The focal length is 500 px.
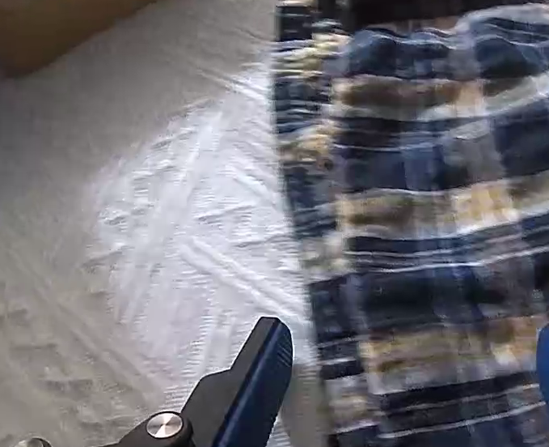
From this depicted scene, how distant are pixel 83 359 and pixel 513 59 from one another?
0.172m

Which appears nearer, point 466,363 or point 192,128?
point 466,363

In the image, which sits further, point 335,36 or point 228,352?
point 335,36

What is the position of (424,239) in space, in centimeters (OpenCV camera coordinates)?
(4.0, 0.4, 12.8)

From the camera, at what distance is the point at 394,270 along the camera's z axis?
0.127m

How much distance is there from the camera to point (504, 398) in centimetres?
10.2

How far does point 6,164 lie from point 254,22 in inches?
5.04

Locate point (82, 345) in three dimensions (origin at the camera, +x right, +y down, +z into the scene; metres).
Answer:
(-0.060, 0.036, 0.140)

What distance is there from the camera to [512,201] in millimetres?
126

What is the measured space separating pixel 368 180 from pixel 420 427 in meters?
0.073

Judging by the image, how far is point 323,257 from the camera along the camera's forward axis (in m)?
0.139

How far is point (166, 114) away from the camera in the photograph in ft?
0.623

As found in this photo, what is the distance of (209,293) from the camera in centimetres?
14.4

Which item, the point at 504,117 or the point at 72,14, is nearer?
the point at 504,117

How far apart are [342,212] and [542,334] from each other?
67 millimetres

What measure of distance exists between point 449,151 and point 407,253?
0.037m

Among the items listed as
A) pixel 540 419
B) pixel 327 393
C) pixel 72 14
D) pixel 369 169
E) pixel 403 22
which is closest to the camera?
pixel 540 419

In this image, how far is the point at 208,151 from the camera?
176mm

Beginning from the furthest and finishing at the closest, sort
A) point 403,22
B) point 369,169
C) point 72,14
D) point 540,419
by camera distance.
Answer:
1. point 72,14
2. point 403,22
3. point 369,169
4. point 540,419

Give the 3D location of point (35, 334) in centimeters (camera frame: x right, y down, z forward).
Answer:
(-7.9, 3.5, 14.5)

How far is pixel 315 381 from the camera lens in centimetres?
12.5

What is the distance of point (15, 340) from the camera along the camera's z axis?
144mm

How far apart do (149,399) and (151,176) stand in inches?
3.04
